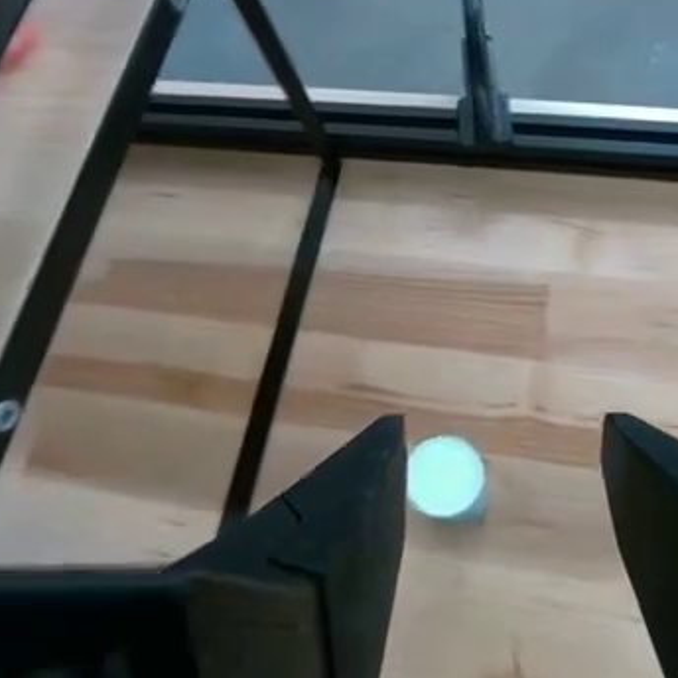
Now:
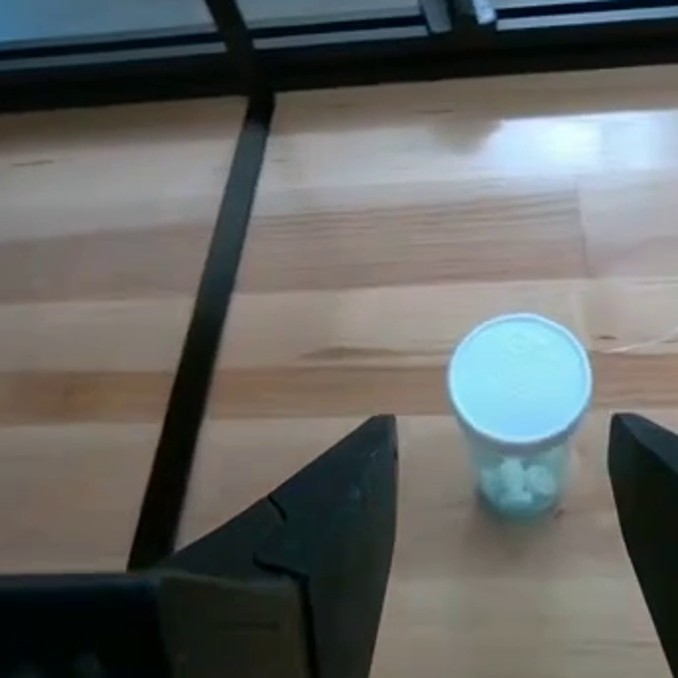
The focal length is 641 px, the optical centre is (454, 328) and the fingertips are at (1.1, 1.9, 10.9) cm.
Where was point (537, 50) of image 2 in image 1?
[542, 159]
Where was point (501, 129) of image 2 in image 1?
[505, 222]
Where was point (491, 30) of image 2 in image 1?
[506, 145]
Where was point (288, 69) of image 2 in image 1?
[351, 146]
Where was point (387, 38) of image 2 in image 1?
[425, 138]
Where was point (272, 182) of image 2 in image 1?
[332, 241]
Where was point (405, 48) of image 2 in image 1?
[438, 147]
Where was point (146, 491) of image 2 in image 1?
[235, 468]
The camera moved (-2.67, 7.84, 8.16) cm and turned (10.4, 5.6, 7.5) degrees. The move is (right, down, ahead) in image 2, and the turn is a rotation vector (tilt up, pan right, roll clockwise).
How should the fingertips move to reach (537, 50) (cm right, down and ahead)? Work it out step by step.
Same point in image 1: (542, 159)
Lens distortion: small
With the camera's turn undone = (542, 159) rotated by (-10.4, -5.6, -7.5) degrees = (463, 274)
Parallax in y = 274 - 50 = 224 px
Pixels from centre = 274 - 328 = -54 px
Depth = (focal length * move down - pixels from centre * move ahead) / parallax = (641 * 7.84 - (-54) * 8.16) / 224 = (5025.44 - (-440.64)) / 224 = 5466.08 / 224 = 24.4 cm
Right of the camera = (x - centre x) * depth / focal length = (537 - 454) * 24.4 / 641 = 3.2 cm
Down from the camera = (y - centre y) * depth / focal length = (50 - 328) * 24.4 / 641 = -10.6 cm
Offset = (right, down, depth) - fingertips = (3.2, -10.6, 24.4) - (1.1, 1.9, 10.9) = (2.1, -12.5, 13.5) cm
If I closed now, would that point be between the fingertips? no
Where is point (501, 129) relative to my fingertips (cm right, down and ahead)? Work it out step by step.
Same point in image 1: (505, 222)
Lens distortion: small
With the camera's turn undone = (505, 222) rotated by (-10.4, -5.6, -7.5) degrees = (435, 338)
Parallax in y = 338 - 129 = 209 px
Pixels from centre = 338 - 328 = 10 px
Depth = (focal length * move down - pixels from centre * move ahead) / parallax = (641 * 7.84 - 10 * 8.16) / 209 = (5025.44 - 81.6) / 209 = 4943.84 / 209 = 23.7 cm
Right of the camera = (x - centre x) * depth / focal length = (501 - 454) * 23.7 / 641 = 1.7 cm
Down from the camera = (y - centre y) * depth / focal length = (129 - 328) * 23.7 / 641 = -7.4 cm
Offset = (right, down, depth) - fingertips = (1.7, -7.4, 23.7) - (1.1, 1.9, 10.9) = (0.6, -9.3, 12.8) cm
If I closed now, would that point be between the fingertips? no
